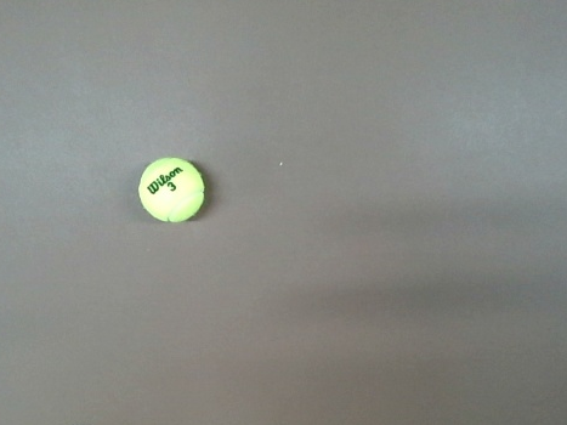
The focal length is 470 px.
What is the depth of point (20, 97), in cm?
51.8
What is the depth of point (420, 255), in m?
0.556
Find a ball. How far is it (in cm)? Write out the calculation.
Position in the image: (170, 190)
Opposite edges: (139, 190), (203, 190)
Size in the image = 203 - 139 = 64 px
True size ≈ 6.6 cm
Depth = focal length × true size / size in the image = 470 × 6.6 / 64 = 48.5 cm
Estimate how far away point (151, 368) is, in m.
0.585
